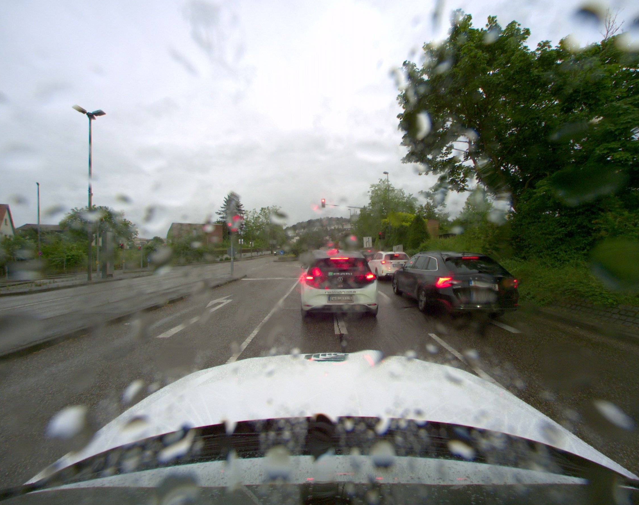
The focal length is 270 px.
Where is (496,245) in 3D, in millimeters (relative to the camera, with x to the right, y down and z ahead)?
(6904, -268, 10572)

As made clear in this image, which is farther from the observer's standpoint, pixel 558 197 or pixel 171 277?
pixel 171 277

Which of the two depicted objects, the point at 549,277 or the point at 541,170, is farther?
the point at 541,170

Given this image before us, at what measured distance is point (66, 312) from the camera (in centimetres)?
742

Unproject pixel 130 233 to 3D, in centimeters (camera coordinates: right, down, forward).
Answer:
(-4789, -469, 7008)

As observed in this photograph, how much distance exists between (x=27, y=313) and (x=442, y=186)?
1746 centimetres

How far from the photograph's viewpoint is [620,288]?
5707 mm

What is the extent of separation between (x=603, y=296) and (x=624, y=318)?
754 mm

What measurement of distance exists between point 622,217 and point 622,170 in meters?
2.13

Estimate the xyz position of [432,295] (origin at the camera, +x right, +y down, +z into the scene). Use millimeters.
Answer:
(2378, 889, 5729)

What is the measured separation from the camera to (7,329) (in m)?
5.18

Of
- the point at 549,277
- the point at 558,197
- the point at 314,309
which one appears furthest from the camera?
the point at 558,197

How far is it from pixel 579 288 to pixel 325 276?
19.5ft

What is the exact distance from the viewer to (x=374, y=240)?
4215 cm

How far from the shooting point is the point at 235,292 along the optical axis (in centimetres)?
1041

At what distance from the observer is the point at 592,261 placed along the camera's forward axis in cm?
760

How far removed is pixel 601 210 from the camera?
8.00 metres

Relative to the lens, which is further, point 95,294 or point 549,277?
point 95,294

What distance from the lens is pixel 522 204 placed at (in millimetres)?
9035

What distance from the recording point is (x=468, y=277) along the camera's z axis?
5.48 m

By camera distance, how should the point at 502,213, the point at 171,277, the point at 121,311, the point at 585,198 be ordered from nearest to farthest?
the point at 121,311
the point at 585,198
the point at 502,213
the point at 171,277

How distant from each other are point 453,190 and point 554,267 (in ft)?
28.4

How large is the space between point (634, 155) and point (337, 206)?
23.9 meters
